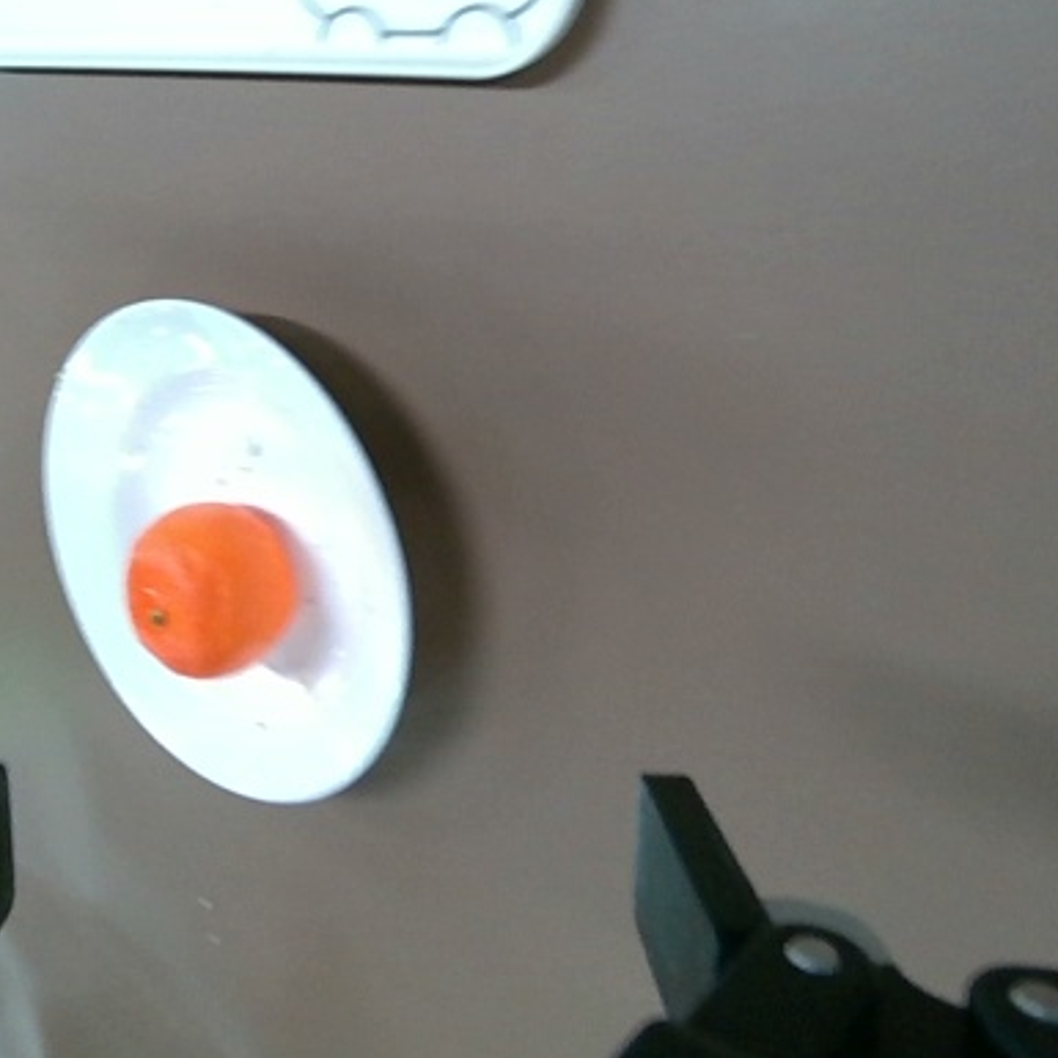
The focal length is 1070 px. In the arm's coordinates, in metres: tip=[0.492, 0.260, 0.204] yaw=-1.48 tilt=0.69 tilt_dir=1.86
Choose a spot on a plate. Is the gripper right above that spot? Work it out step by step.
Plate: pixel (342, 693)
Where the gripper would land: (801, 464)
Error right in the image: about -0.174 m
Error up in the image: about -0.127 m
Image right, in the arm's axes = (cos(yaw), sin(yaw)) = (cos(-1.48), sin(-1.48)) = (0.091, -0.996)
Image up, in the arm's axes = (-sin(yaw), cos(yaw)) = (0.996, 0.091)
Move = error right * image right + error up * image up = -0.174 * (0.091, -0.996) + (-0.127) * (0.996, 0.091) = (-0.142, 0.162) m
Goal = tip + move = (0.492, 0.260) + (-0.142, 0.162) = (0.350, 0.422) m
Distance to move = sqrt((-0.142)^2 + 0.162^2) = 0.215 m
Lined up (within 0.02 m)? 0.215 >= 0.02, so no
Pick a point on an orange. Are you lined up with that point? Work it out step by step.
Orange: pixel (212, 589)
Where the gripper would land: (801, 464)
Error right in the image: about -0.211 m
Error up in the image: about -0.077 m
Image right, in the arm's axes = (cos(yaw), sin(yaw)) = (cos(-1.48), sin(-1.48)) = (0.091, -0.996)
Image up, in the arm's axes = (-sin(yaw), cos(yaw)) = (0.996, 0.091)
Move = error right * image right + error up * image up = -0.211 * (0.091, -0.996) + (-0.077) * (0.996, 0.091) = (-0.096, 0.203) m
Goal = tip + move = (0.492, 0.260) + (-0.096, 0.203) = (0.396, 0.463) m
Distance to move = sqrt((-0.096)^2 + 0.203^2) = 0.225 m
Lined up (within 0.02 m)? 0.225 >= 0.02, so no
